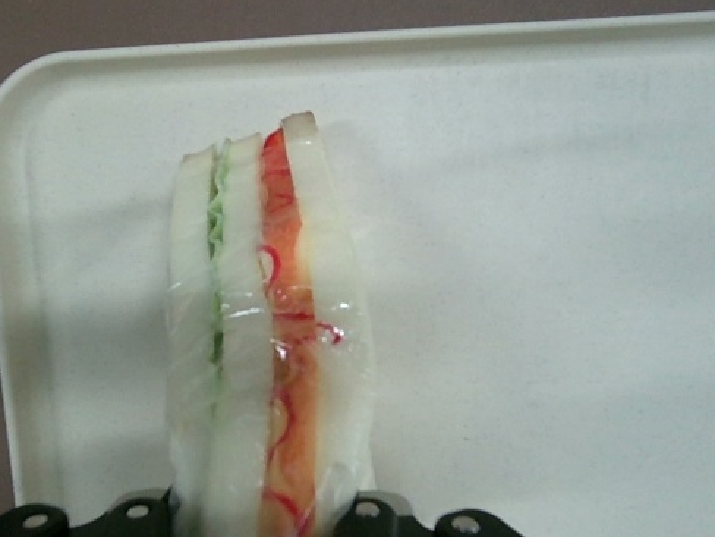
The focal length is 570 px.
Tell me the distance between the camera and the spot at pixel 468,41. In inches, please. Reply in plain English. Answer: Along the camera's viewing axis, the spot at pixel 468,41 is 7.9 in out.
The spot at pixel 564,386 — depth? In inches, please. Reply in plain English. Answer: Looking through the camera, the spot at pixel 564,386 is about 8.3 in away.
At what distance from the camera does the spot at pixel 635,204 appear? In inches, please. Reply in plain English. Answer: The estimated depth of the spot at pixel 635,204 from the camera is 8.2 in.
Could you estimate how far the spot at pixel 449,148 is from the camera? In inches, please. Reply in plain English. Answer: The image puts the spot at pixel 449,148 at a depth of 8.0 in.
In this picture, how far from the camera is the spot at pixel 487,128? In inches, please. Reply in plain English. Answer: Along the camera's viewing axis, the spot at pixel 487,128 is 8.0 in out.
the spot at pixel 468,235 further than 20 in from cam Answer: nope
